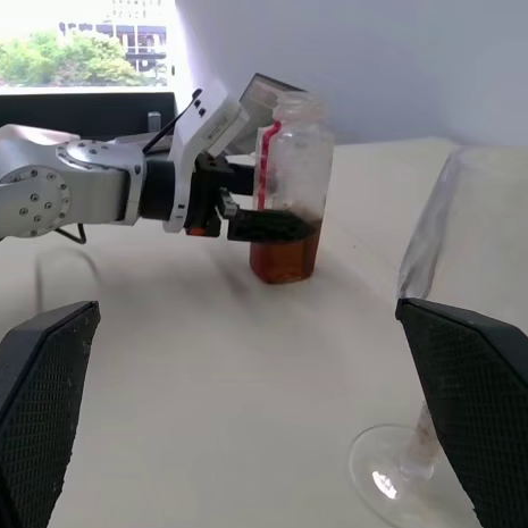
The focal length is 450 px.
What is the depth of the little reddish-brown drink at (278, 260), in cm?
41.7
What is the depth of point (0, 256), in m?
0.44
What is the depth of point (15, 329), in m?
0.08
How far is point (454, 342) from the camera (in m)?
0.08
